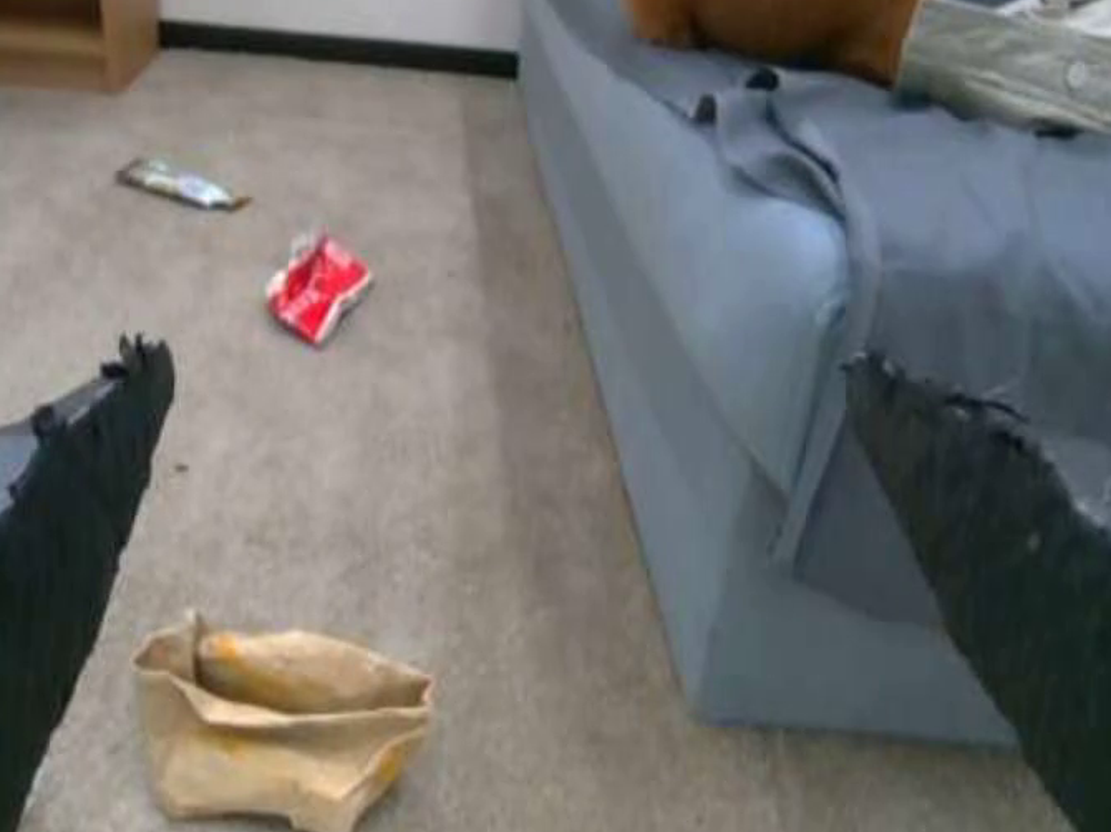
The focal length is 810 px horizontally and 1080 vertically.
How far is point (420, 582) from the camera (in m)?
0.690
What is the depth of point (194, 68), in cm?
174.1
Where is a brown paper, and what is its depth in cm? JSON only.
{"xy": [281, 728], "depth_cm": 51.5}
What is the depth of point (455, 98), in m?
1.755
